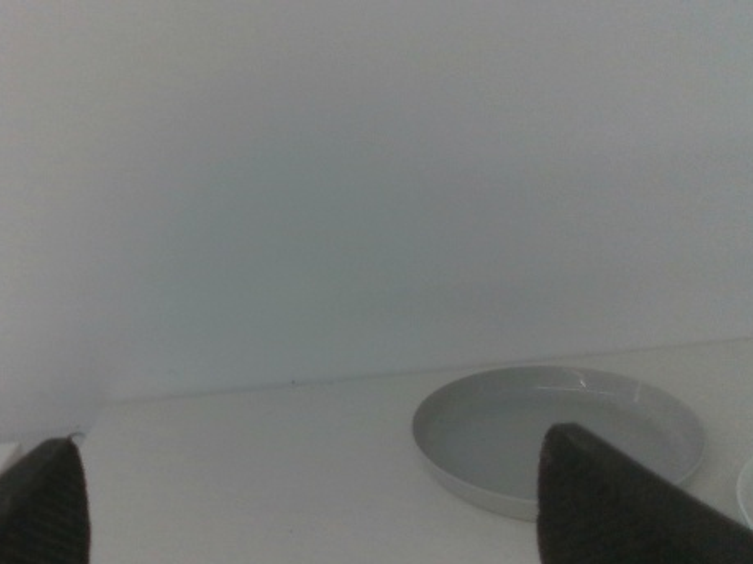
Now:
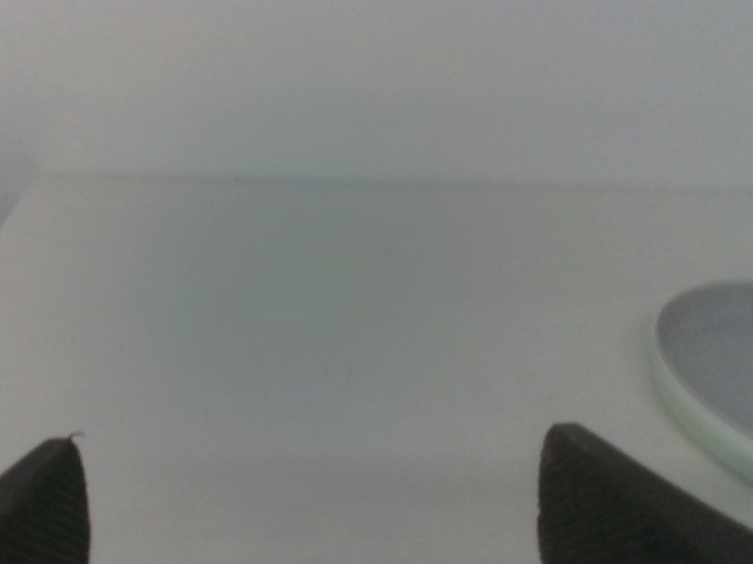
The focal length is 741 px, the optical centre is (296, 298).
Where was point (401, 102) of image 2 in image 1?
[448, 288]
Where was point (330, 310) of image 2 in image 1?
[409, 503]
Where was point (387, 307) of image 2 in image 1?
[467, 493]
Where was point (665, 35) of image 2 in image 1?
[692, 195]
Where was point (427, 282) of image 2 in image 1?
[503, 462]
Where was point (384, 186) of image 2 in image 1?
[445, 368]
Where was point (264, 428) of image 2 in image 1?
out of view
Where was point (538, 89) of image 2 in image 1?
[579, 259]
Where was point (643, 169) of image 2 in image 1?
[704, 321]
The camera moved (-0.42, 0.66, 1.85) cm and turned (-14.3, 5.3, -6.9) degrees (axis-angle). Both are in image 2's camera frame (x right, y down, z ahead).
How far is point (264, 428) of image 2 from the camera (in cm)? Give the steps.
In image 1: out of view, so can't triangulate
Estimated depth: about 37.8 cm
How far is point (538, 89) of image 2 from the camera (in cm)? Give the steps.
In image 1: (579, 259)
Lens distortion: small
Corrected for the turn = (579, 259) rotated by (14.3, -5.3, 6.9) degrees = (526, 103)
Disparity in y = 103 - 89 = 14 px
Pixels from centre = 103 - 298 = -195 px
Depth = (focal length * move down - pixels from centre * move ahead) / disparity = (741 * 0.66 - (-195) * 1.85) / 14 = (489.06 - (-360.75)) / 14 = 849.81 / 14 = 60.7 cm
